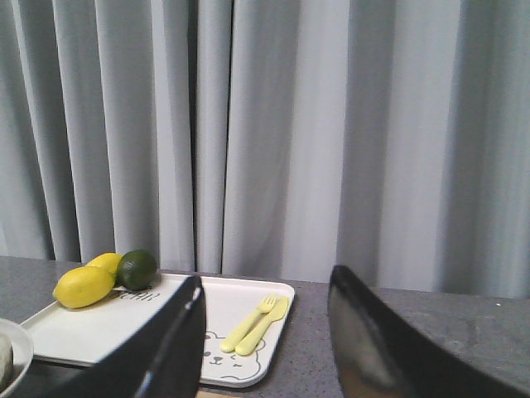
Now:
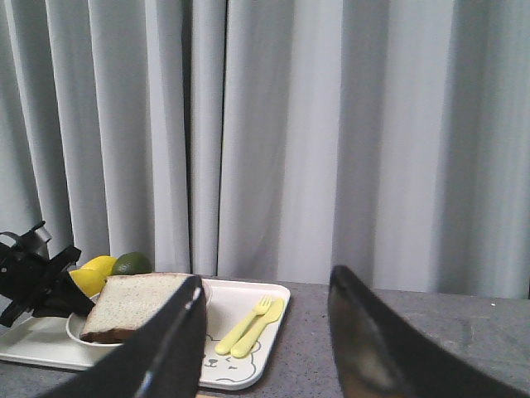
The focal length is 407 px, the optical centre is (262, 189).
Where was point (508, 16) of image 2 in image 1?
[515, 15]
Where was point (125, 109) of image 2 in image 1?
[131, 108]
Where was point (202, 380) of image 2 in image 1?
[206, 377]
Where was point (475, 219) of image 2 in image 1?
[481, 219]
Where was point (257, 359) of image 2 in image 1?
[261, 357]
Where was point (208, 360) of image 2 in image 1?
[213, 357]
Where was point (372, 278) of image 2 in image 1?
[376, 277]
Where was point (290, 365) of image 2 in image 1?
[295, 363]
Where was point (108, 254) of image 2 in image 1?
[113, 251]
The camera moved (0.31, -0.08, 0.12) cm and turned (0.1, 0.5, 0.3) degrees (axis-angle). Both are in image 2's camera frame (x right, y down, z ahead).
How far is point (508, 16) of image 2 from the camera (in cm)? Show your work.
Same point in image 1: (515, 15)
Lens distortion: small
Corrected for the turn = (515, 15) rotated by (-0.1, -0.5, -0.3) degrees = (509, 15)
Parallax in x = 509 − 508 = 1 px, too small to triangulate
Depth by eye ≈ 64.2 cm
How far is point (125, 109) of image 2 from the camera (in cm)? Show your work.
Same point in image 1: (131, 108)
Lens distortion: small
Corrected for the turn = (131, 108) rotated by (-0.1, -0.5, -0.3) degrees = (127, 109)
Parallax in x = 127 − 125 = 2 px, too small to triangulate
Depth by eye ≈ 79.2 cm
